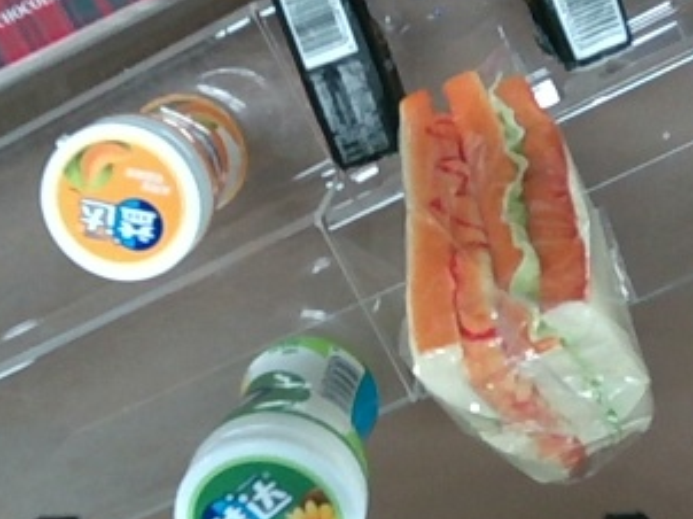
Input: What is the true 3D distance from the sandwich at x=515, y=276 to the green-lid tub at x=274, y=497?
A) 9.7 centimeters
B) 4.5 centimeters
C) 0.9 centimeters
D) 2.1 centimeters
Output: A
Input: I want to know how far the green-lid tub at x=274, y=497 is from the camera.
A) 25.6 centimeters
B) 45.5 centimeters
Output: A
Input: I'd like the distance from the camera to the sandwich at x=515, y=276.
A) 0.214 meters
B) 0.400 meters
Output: A
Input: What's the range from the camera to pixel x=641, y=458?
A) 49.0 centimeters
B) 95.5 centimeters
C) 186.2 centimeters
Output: A
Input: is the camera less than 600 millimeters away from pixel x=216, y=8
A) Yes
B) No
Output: A
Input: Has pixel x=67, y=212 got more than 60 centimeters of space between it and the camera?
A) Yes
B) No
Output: B
